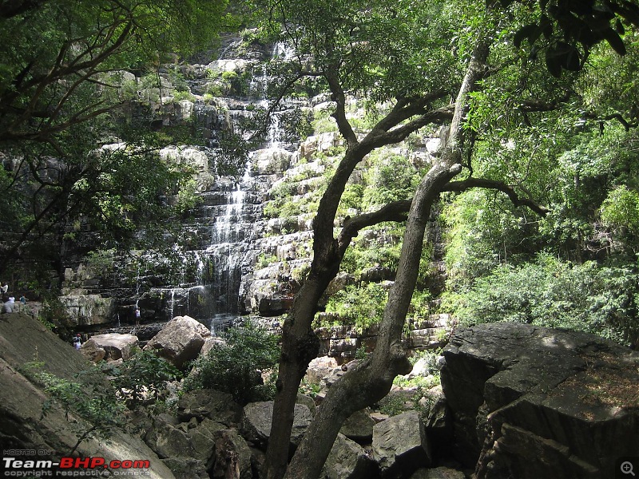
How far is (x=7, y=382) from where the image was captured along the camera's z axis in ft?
13.6

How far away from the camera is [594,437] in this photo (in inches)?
173

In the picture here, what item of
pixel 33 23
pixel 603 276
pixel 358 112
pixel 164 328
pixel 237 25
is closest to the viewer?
pixel 33 23

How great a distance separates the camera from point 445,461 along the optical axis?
659 centimetres

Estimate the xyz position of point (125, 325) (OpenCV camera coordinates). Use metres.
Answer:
(-7.02, 3.11, 16.38)

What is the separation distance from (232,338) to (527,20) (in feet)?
22.1

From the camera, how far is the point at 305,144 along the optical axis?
2156cm

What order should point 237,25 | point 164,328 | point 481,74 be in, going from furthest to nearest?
point 164,328, point 237,25, point 481,74

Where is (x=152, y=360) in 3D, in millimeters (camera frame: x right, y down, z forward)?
(-2204, 1594, 5953)

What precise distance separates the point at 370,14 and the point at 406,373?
597 cm

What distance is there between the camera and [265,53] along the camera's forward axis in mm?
26703

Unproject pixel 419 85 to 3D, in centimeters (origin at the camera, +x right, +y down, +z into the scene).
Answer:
(150, -230, 675)

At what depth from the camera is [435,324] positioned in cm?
1380

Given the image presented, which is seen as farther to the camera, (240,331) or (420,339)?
(420,339)

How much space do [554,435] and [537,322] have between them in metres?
5.71

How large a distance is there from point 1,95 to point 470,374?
6.41m

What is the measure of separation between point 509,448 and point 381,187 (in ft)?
44.7

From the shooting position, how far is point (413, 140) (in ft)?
62.1

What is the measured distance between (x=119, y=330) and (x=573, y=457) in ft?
49.3

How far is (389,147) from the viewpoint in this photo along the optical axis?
19.4 meters

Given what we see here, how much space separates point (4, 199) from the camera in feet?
25.6

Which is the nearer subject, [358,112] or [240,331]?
[240,331]

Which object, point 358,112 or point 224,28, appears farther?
point 358,112
